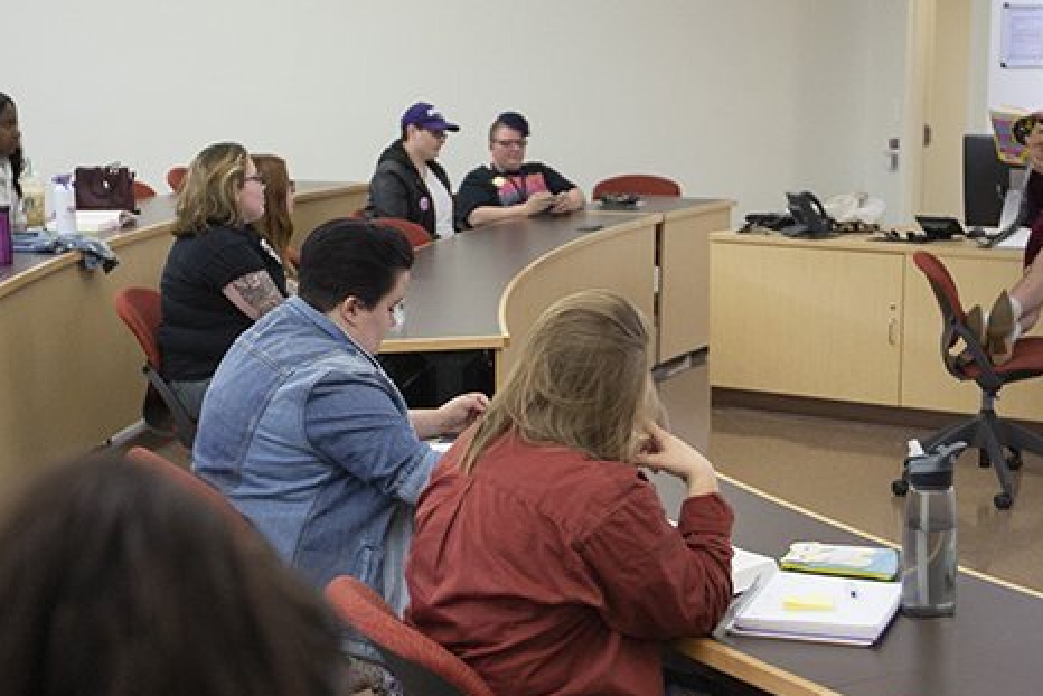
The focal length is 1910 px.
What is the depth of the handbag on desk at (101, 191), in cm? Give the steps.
Edges: (72, 185), (136, 185)
Physical size ≈ 28.1 cm
Size in pixels = 136 − 72 = 64 px
Depth = focal length × physical size / size in pixels = 1910 × 28.1 / 64 = 838.6 cm
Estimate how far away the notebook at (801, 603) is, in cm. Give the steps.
Edges: (734, 603), (896, 616)
Physical size ≈ 25.4 cm
Size in pixels = √((896 − 734)² + (616 − 603)²) = 163 px
Depth = focal length × physical size / size in pixels = 1910 × 25.4 / 163 = 297.6 cm
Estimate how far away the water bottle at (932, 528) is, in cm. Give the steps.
Edges: (917, 441), (917, 616)
Physical size ≈ 27.2 cm
Size in pixels = 616 − 441 = 175 px
Depth = focal length × physical size / size in pixels = 1910 × 27.2 / 175 = 296.9 cm
